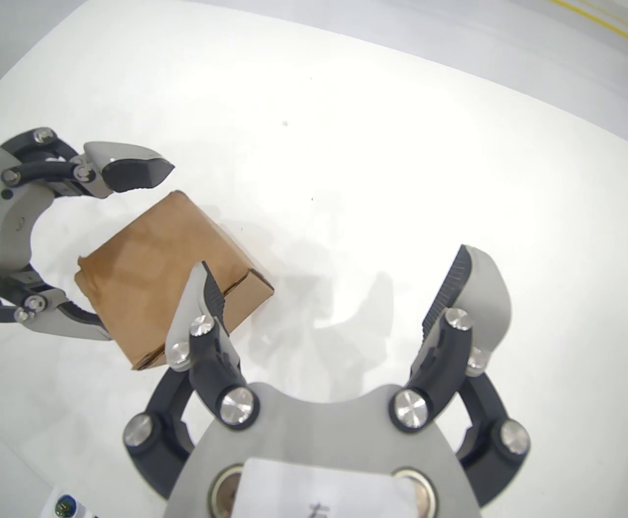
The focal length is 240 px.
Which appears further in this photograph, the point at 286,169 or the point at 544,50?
the point at 544,50

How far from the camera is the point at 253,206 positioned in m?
0.243

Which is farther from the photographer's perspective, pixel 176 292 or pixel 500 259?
pixel 500 259

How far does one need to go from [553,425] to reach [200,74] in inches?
21.46

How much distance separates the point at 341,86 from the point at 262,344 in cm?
31.6

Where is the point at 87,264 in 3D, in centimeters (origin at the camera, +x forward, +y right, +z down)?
(11.6, -12.8, 1.1)

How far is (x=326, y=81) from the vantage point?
30.1 cm

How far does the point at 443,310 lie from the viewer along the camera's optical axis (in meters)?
0.077

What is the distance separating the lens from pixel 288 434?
5.2 cm

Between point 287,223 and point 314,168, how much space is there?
0.072 metres

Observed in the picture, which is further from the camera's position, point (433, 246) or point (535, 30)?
point (535, 30)

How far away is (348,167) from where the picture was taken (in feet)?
0.856

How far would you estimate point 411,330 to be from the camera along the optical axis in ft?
0.681

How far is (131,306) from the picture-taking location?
110 millimetres

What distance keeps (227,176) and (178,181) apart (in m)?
0.056

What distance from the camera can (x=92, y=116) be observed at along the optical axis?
11.01 inches

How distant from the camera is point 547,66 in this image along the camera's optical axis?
1.352 m

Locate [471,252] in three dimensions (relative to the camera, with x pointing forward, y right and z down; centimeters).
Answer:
(8.4, 5.3, 0.3)

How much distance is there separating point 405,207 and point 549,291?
0.160 m

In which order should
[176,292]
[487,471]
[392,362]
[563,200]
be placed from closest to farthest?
[487,471]
[176,292]
[392,362]
[563,200]

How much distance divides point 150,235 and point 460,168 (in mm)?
297

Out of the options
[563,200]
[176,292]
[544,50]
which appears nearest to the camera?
[176,292]

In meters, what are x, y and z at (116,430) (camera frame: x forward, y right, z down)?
(0.173, -0.176, 0.157)
